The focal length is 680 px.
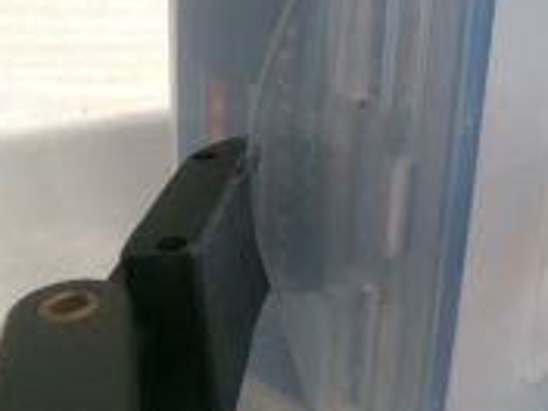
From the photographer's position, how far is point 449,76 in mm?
88

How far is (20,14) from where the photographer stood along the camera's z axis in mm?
382

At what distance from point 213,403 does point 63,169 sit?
307 millimetres

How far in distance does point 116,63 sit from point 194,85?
0.273 meters

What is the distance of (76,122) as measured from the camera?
15.04 inches

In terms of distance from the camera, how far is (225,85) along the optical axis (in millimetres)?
138

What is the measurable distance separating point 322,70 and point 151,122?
32.0 cm

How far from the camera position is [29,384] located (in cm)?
6.7

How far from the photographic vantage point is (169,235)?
3.32 inches

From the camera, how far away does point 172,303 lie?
8.1cm

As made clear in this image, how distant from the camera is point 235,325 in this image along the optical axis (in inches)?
3.66

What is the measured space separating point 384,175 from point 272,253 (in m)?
0.027

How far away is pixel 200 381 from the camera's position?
0.083 meters

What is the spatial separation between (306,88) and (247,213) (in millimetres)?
21

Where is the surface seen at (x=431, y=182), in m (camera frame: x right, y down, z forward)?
(0.022, -0.003, 0.093)

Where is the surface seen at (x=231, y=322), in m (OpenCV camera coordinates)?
(-0.005, 0.016, 0.092)

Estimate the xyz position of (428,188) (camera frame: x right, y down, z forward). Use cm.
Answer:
(2.2, -0.2, 9.3)
